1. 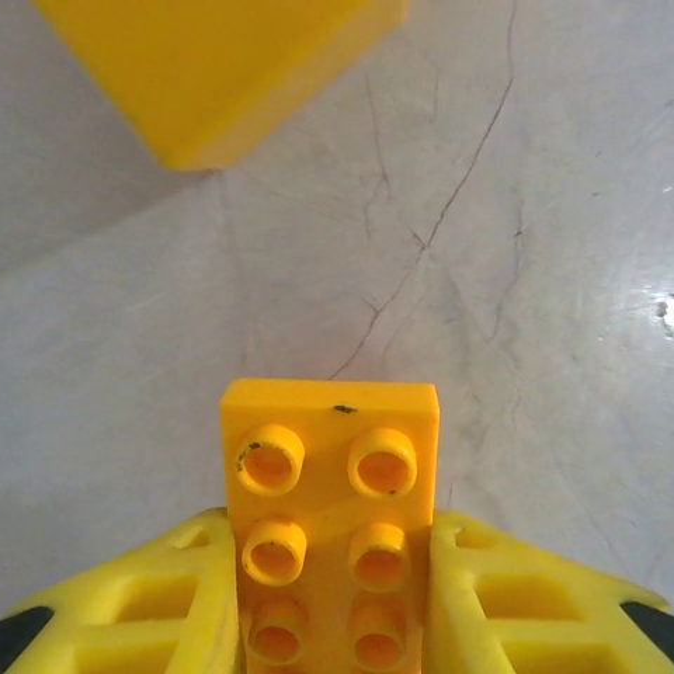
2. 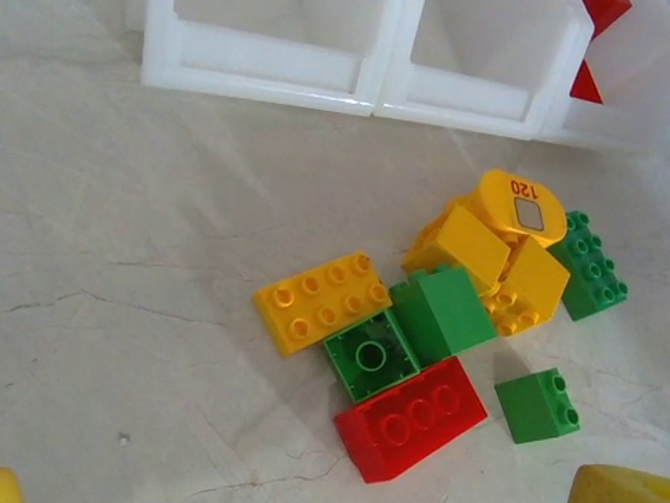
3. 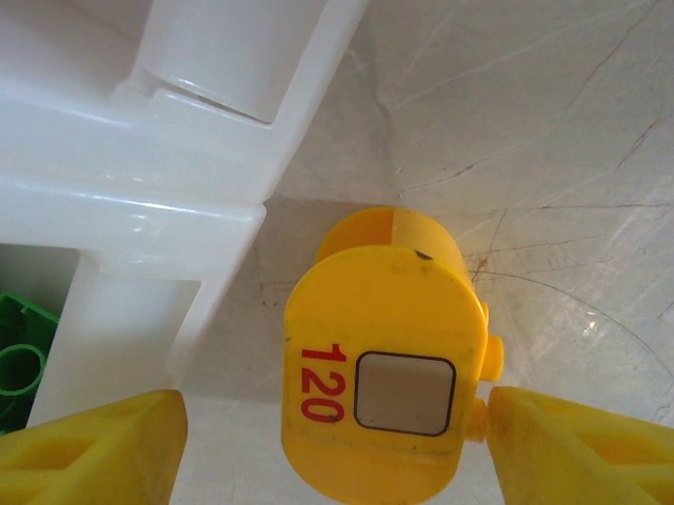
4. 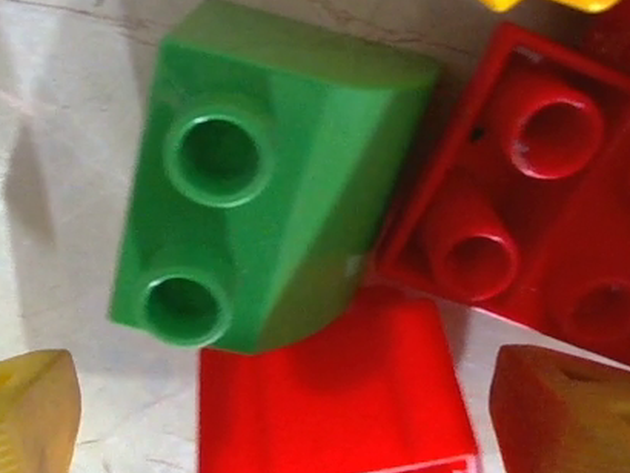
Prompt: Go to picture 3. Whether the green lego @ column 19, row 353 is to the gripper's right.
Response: No

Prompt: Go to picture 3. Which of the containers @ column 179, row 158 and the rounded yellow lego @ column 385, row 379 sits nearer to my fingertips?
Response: rounded yellow lego

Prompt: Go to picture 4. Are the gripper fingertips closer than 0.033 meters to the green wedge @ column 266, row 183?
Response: No

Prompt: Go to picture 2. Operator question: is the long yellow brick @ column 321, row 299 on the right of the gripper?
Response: Yes

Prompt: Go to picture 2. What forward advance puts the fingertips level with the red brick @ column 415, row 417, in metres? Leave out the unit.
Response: 0.119

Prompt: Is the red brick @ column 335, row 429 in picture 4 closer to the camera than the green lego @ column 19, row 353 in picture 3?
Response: Yes

